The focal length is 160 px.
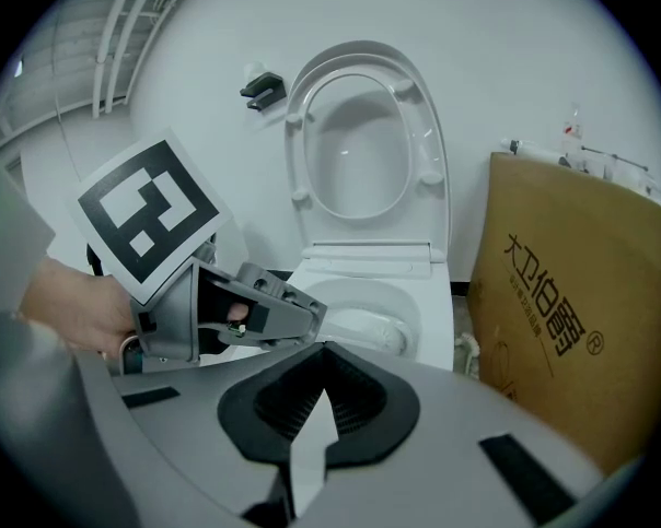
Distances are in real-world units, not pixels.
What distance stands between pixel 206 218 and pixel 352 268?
1.130 feet

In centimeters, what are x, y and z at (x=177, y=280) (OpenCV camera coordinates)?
(-7.1, 0.8, 6.0)

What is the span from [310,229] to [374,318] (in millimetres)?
300

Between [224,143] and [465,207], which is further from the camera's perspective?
[224,143]

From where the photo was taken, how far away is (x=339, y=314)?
0.447 meters

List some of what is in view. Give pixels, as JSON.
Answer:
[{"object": "thin white brush handle", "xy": [312, 444]}]

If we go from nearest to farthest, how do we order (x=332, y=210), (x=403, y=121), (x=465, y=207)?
1. (x=403, y=121)
2. (x=332, y=210)
3. (x=465, y=207)

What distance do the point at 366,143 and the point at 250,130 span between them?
2.261 ft

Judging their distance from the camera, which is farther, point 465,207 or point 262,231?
point 262,231

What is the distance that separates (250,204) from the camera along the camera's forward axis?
917 mm

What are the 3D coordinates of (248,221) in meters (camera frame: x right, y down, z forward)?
(-0.534, -0.281, 0.998)

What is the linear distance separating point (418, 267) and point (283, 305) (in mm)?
306

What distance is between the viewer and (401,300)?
32.9cm

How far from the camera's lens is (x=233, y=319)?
0.099 m

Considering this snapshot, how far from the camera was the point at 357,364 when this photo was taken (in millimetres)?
76

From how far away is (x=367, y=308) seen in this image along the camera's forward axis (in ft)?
1.377

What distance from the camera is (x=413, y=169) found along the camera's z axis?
28.2 cm

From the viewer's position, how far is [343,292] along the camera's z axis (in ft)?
1.355
